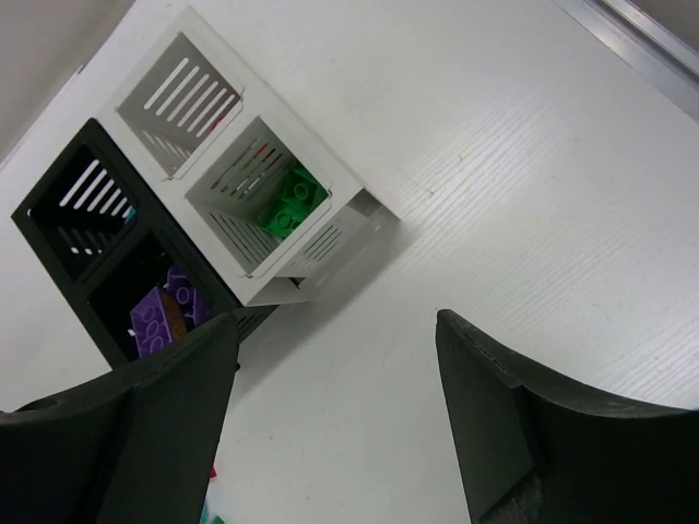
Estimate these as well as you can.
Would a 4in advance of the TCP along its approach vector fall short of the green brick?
yes

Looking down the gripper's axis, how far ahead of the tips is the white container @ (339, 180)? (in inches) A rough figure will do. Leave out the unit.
5

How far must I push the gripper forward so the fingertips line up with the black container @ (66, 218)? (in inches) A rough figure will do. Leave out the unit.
7

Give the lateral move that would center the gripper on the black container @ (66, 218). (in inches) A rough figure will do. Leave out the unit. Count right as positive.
-9

